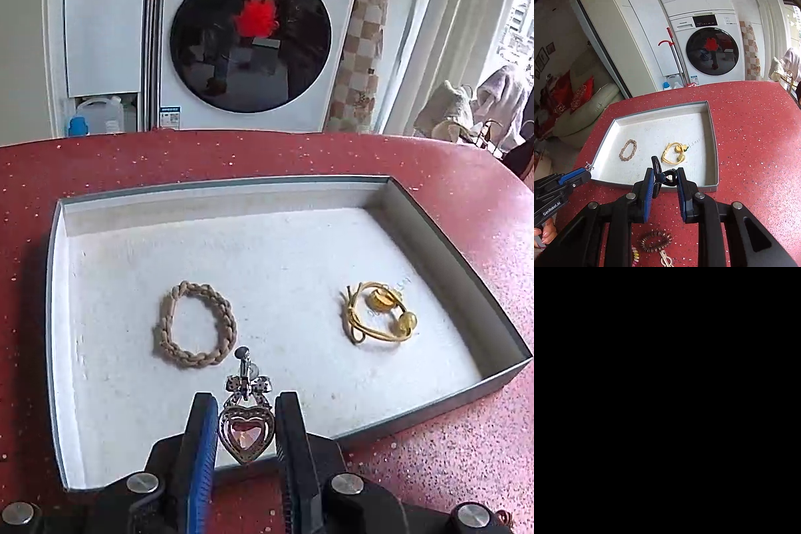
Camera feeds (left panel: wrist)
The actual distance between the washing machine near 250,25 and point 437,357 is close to 113.5 cm.
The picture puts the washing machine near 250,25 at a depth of 107.1 cm.
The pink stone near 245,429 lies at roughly 12.3 cm from the camera.
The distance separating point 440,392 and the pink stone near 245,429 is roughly 17.5 cm.
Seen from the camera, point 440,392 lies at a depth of 24.4 cm.
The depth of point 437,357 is 26.4 cm.
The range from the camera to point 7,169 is 35.6 cm.
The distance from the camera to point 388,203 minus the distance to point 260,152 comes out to -5.8 cm.
